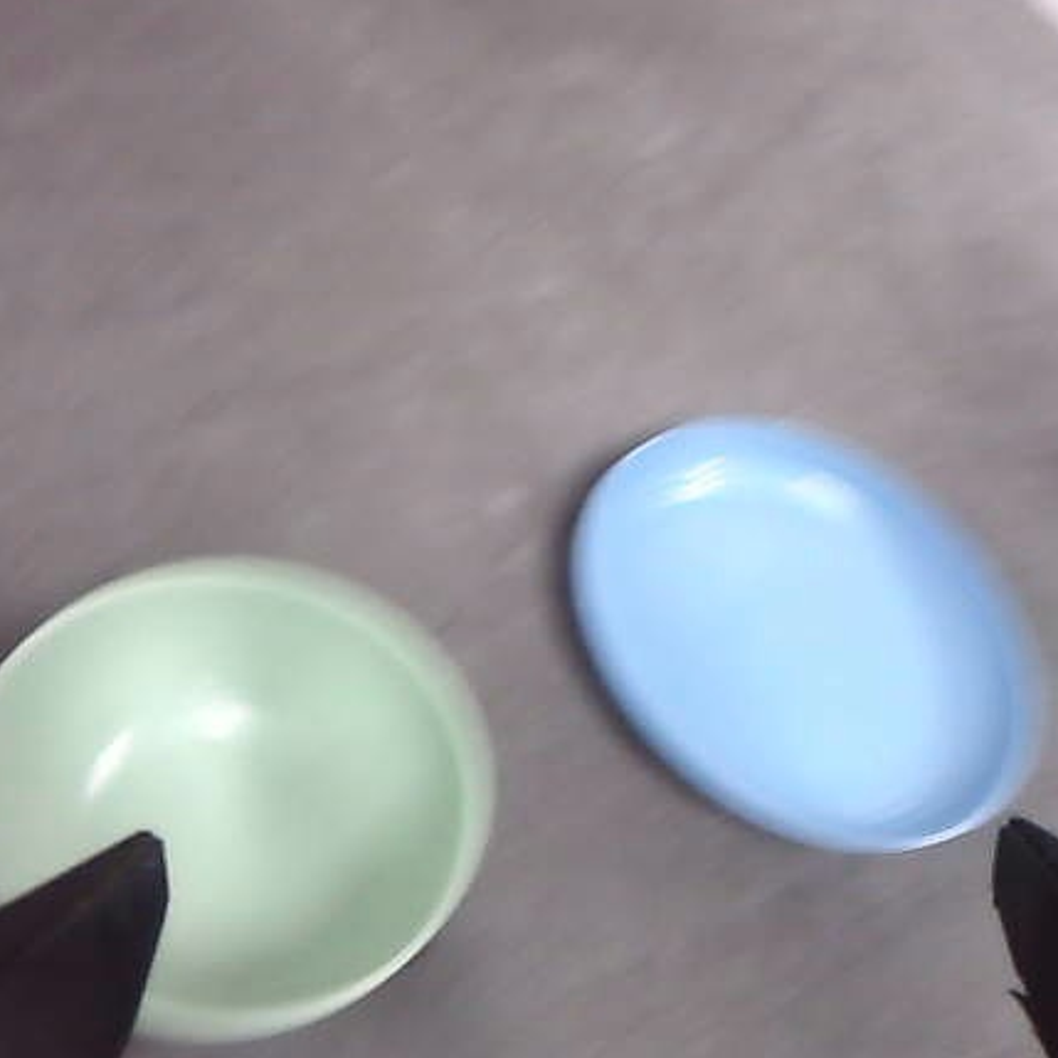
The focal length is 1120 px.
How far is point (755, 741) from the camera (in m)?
0.435
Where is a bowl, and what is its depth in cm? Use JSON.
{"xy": [223, 790], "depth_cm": 35.3}
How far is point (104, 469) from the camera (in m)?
0.410
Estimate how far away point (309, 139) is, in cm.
55.0
